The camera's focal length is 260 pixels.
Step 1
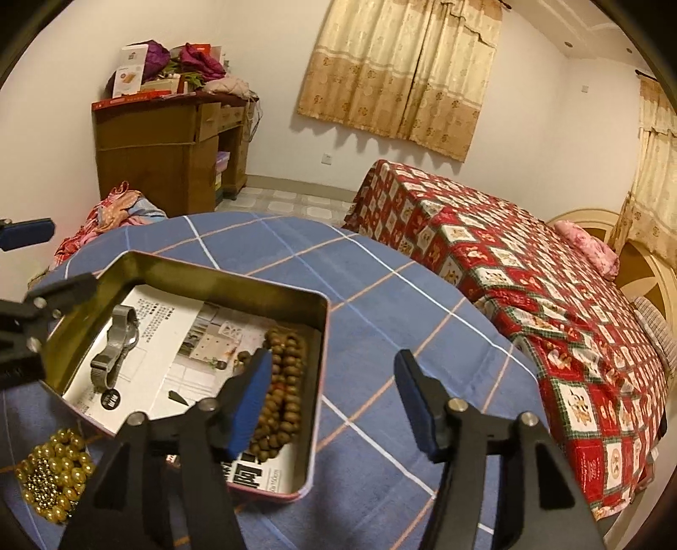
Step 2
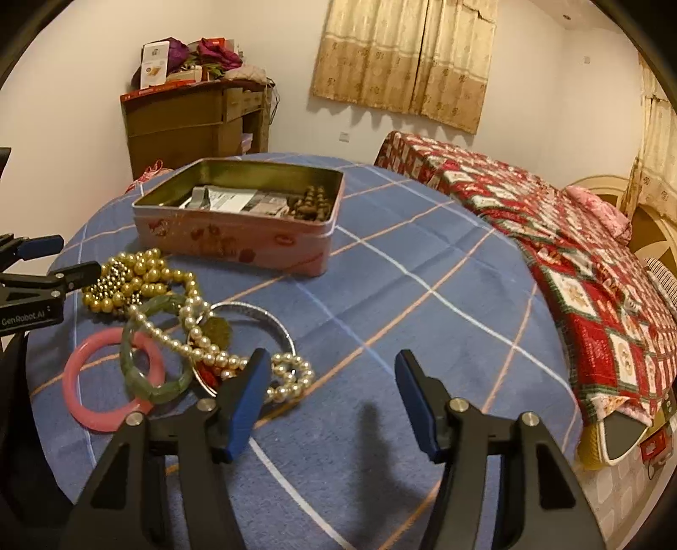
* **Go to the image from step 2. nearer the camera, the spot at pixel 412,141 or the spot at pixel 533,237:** The spot at pixel 533,237
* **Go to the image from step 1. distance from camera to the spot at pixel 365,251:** 13.9in
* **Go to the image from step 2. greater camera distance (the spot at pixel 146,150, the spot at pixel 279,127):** The spot at pixel 279,127
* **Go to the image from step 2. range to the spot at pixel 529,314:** 7.9in
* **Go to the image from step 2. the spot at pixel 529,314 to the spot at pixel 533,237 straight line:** 10.7in
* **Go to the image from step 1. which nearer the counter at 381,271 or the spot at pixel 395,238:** The counter at 381,271
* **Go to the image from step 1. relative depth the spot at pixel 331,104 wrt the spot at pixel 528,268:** 46.3in
